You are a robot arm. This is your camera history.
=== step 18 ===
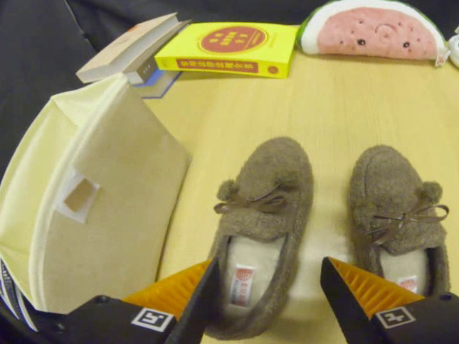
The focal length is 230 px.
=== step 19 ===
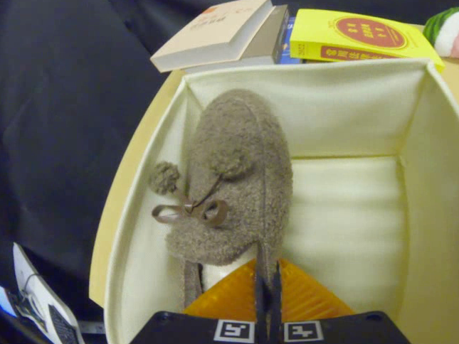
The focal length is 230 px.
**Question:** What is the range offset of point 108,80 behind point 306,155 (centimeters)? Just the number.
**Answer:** 44.9

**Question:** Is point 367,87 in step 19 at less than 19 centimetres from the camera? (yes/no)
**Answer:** yes

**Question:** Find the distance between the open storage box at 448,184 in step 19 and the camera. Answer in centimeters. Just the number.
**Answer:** 9.2

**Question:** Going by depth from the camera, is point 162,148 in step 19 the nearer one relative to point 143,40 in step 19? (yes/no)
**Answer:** yes

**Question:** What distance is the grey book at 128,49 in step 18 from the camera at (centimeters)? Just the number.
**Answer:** 39.6

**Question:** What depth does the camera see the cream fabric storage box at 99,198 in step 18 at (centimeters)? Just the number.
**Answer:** 16.9

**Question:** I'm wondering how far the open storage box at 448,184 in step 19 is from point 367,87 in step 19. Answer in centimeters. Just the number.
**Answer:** 9.4

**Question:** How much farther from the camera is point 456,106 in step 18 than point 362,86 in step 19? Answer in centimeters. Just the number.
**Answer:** 10.8

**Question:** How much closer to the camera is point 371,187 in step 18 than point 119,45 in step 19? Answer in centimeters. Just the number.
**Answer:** 47.0

